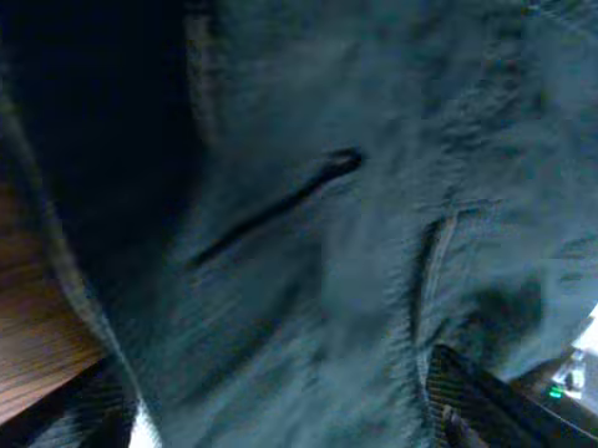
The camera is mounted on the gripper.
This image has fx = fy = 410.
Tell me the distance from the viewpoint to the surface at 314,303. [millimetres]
131mm
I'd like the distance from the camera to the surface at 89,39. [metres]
0.063m
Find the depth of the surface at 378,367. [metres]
0.177m
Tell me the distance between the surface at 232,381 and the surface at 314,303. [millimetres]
35mm
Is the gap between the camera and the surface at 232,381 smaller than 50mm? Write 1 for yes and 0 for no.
0
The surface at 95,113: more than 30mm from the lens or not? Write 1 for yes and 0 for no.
1
